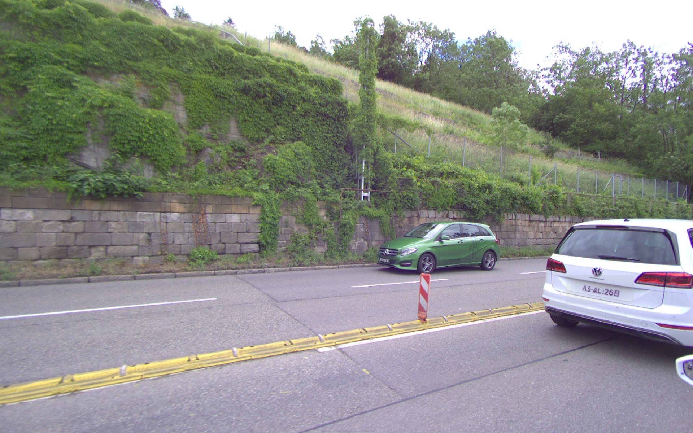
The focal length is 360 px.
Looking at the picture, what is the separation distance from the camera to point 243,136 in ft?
42.2

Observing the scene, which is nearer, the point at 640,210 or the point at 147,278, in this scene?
the point at 147,278

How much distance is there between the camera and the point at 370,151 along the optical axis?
1367cm

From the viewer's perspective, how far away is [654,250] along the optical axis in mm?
3663

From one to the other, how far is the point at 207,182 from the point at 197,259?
2.47 m

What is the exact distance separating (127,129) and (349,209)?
279 inches

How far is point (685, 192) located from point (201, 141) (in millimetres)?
42105

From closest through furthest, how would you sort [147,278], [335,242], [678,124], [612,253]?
[612,253], [147,278], [335,242], [678,124]

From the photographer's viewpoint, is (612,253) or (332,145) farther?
(332,145)

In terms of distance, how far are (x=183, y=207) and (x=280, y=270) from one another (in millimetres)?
3212

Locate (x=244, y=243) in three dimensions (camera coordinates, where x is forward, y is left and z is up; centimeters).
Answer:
(1078, 316, -71)

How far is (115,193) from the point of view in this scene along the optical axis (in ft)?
30.2

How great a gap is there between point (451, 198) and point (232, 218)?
8981 mm

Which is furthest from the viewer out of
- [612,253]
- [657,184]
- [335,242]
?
[657,184]

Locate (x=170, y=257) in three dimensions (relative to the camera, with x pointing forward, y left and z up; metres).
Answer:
(9.62, 4.84, -1.00)

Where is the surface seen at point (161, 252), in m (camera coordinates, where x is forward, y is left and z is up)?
(9.60, 5.05, -0.87)

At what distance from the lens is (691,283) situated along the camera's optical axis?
3.72m

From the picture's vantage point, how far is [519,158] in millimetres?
24352

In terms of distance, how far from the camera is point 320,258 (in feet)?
38.1

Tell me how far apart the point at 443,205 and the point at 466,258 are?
3.92 m

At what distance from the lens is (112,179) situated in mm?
9060

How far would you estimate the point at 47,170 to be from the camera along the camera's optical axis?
348 inches

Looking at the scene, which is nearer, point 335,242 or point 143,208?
point 143,208
